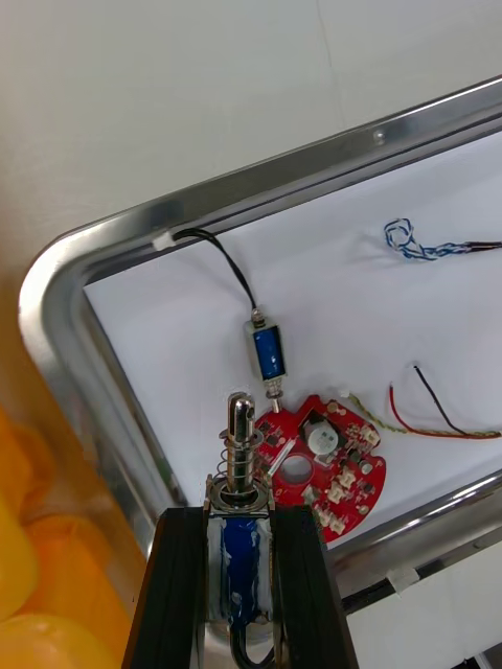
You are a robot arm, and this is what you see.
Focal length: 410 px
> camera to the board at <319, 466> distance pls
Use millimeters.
About 235 millimeters from the camera.
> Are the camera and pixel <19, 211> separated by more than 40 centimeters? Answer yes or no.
No.
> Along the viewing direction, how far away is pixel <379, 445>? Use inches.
Roughly 9.9 inches from the viewpoint.
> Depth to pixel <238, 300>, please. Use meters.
Around 0.209 meters.
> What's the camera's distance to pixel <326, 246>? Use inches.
8.3 inches or so.
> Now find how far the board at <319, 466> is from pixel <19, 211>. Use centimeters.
Straight line: 20.2 centimeters.
